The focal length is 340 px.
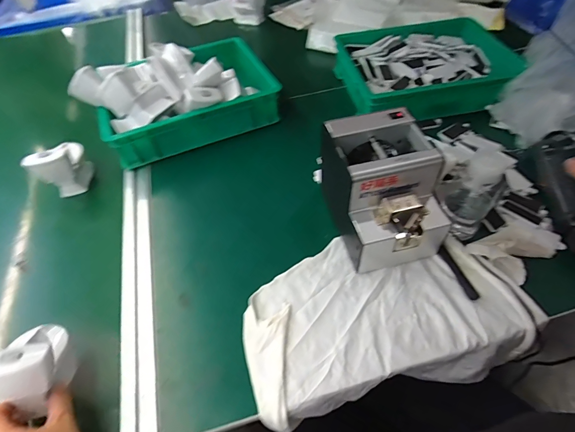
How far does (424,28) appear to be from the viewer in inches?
30.94

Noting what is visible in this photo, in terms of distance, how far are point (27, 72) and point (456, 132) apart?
1.600 m

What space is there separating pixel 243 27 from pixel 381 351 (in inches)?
36.85

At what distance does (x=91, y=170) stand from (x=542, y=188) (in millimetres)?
790

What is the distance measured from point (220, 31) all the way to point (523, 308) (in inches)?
40.97

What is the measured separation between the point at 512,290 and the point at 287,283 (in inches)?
12.02

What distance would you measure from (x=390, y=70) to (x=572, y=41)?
0.307 m

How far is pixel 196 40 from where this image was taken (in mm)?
1092

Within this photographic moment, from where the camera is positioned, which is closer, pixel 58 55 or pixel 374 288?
pixel 374 288

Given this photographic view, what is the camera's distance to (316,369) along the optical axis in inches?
16.66

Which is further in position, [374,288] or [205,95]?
[205,95]

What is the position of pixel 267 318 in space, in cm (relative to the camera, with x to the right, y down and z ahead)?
(-2.7, 13.8, 45.9)

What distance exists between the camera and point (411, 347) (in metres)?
0.433

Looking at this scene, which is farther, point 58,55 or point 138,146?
point 58,55

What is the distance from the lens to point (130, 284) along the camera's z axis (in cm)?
50.5

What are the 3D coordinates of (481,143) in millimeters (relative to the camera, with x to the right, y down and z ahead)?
(356, -134, 630)

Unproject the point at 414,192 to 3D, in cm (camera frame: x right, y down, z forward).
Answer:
(17.0, -3.2, 46.1)

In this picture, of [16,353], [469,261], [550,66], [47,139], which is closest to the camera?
[16,353]

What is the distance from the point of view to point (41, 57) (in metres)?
1.343

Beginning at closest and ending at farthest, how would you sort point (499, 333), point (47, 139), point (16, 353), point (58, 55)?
1. point (16, 353)
2. point (499, 333)
3. point (58, 55)
4. point (47, 139)

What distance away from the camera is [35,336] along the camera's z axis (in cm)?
41.2

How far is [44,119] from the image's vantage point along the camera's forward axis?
4.896 feet

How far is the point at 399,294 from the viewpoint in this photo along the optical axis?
1.543ft
